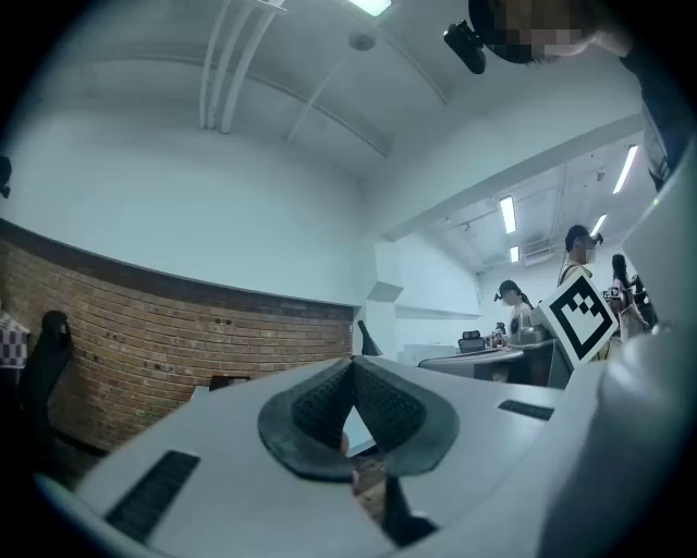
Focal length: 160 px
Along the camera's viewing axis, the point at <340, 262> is 5.0 feet out.
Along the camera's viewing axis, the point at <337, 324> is 4.9 feet out.
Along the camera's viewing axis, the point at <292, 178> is 4.6 feet out.
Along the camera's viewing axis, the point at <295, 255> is 4.1 feet out.
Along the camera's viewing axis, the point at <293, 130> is 4.3 feet out.
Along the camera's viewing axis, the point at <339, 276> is 4.8 feet out.
